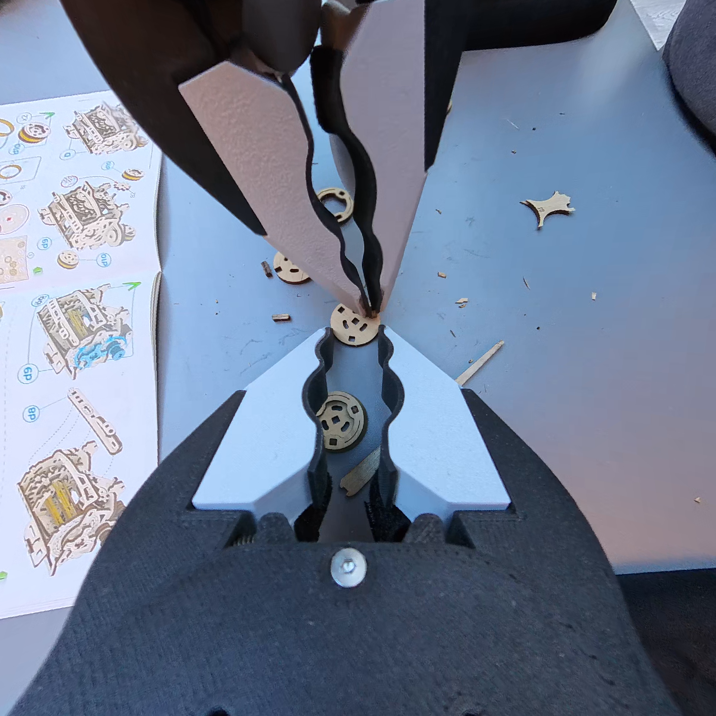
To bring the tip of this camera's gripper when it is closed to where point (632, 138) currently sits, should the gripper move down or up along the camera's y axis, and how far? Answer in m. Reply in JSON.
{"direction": "up", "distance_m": 0.122}

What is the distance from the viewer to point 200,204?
181mm

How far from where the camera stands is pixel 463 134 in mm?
191

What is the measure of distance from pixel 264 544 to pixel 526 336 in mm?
149

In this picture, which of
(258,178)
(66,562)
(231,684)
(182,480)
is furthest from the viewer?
(66,562)

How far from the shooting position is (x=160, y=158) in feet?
0.621

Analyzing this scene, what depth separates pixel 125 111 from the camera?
203mm

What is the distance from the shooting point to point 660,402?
0.142 meters

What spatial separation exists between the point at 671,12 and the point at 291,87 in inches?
13.30

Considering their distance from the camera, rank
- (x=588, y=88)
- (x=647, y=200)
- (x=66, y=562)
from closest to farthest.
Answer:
(x=66, y=562)
(x=647, y=200)
(x=588, y=88)

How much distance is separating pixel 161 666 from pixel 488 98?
11.35 inches

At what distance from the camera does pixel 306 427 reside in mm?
82

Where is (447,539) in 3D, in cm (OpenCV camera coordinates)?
(1.9, 3.9, 6.5)

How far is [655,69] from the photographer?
0.202m

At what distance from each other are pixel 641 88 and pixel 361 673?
0.328m

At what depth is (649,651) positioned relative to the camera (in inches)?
3.95

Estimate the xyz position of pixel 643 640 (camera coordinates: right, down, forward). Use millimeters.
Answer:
(96, 96, 101)

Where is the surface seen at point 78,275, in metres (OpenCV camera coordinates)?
(-0.155, -0.046, 0.167)

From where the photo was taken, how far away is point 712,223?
16.8cm

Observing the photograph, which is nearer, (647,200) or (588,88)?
(647,200)

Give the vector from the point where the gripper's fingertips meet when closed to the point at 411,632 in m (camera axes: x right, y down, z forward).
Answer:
(0.008, 0.054, -0.110)

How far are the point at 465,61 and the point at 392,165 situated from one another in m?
0.193

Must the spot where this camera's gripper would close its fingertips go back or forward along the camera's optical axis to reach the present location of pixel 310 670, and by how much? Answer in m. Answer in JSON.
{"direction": "back", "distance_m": 0.113}

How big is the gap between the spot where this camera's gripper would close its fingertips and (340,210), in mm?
77

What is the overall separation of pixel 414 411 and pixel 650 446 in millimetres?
129

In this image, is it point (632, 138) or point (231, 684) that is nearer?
point (231, 684)

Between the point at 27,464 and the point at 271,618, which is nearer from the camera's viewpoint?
the point at 271,618
